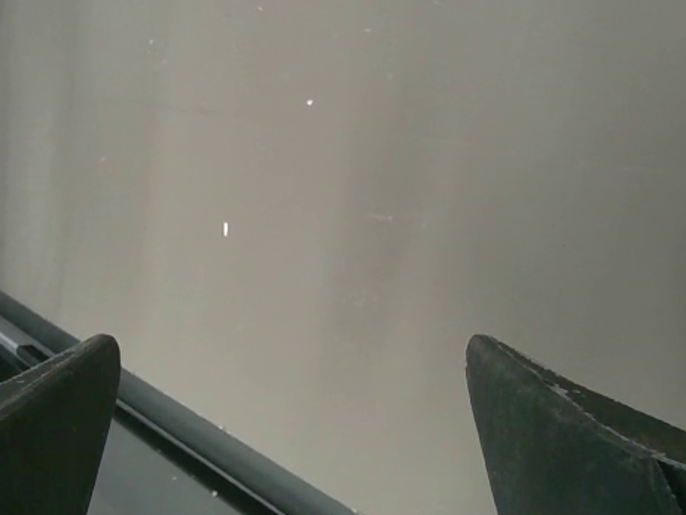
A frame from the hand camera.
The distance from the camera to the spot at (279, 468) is 0.324 meters.
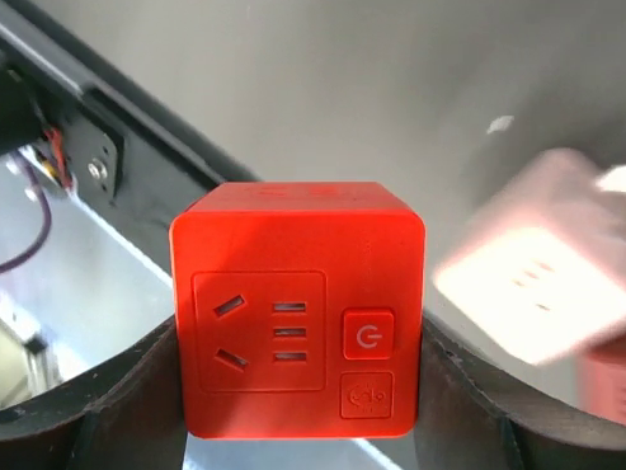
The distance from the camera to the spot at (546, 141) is 0.206 meters.
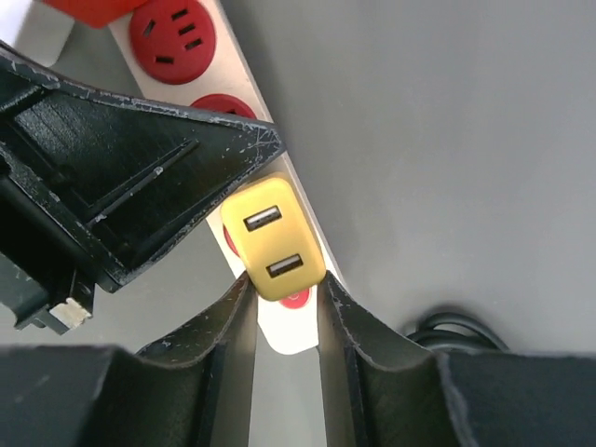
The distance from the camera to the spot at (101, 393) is 0.032 meters.
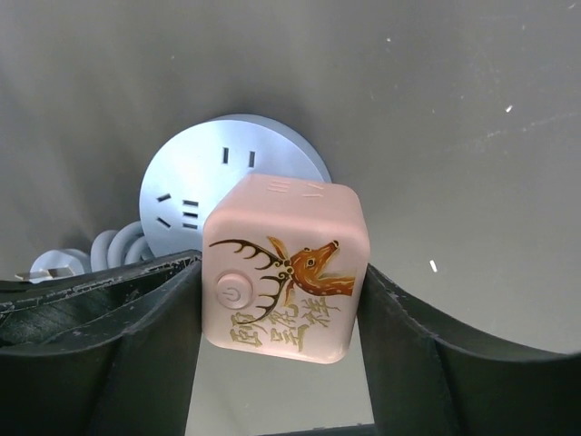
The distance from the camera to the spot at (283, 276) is 0.123 meters.
